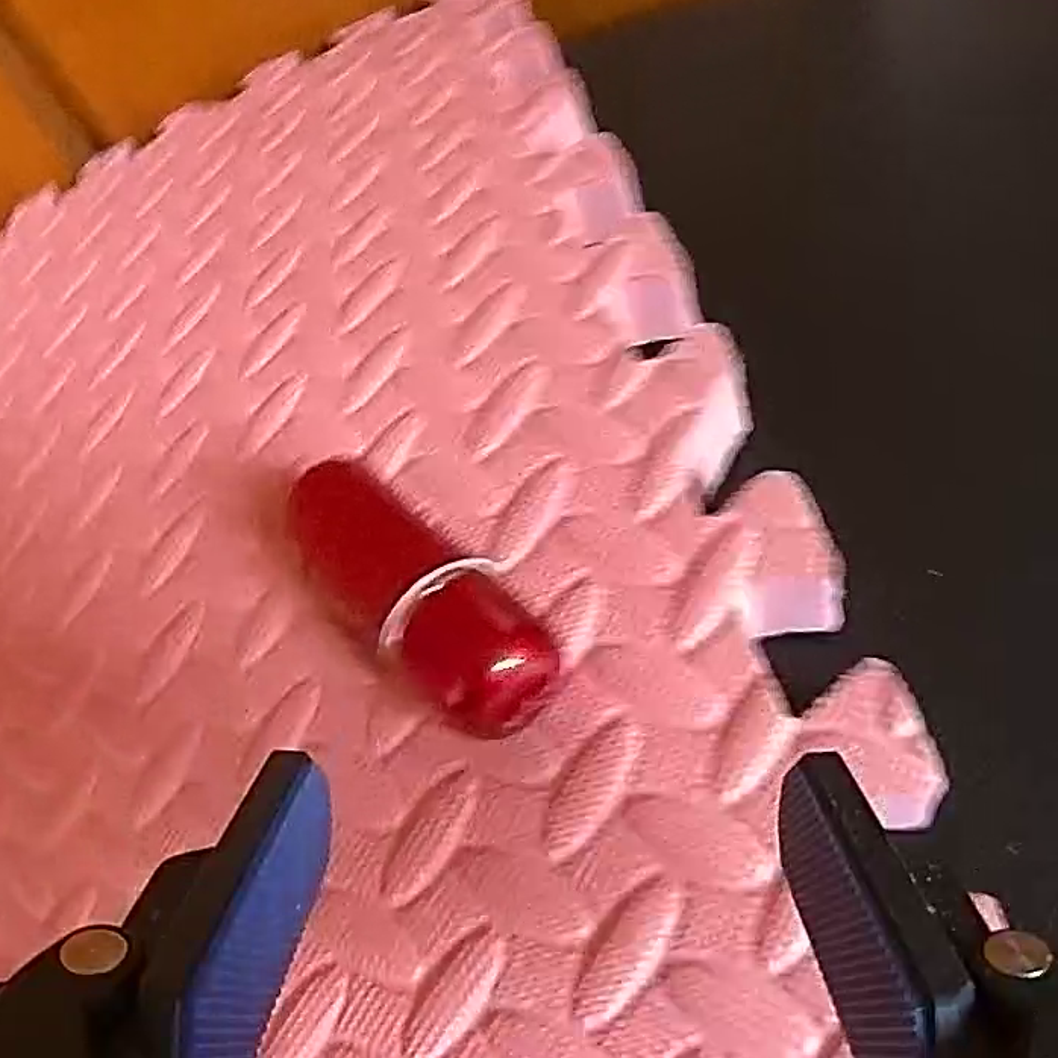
Quick check: the red cylinder at [434, 607] wider than 60 mm? Return JSON.
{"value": false}
Compute the depth of the red cylinder at [434, 607] in camera coordinates. Give it in mm. Return JSON.
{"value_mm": 165}
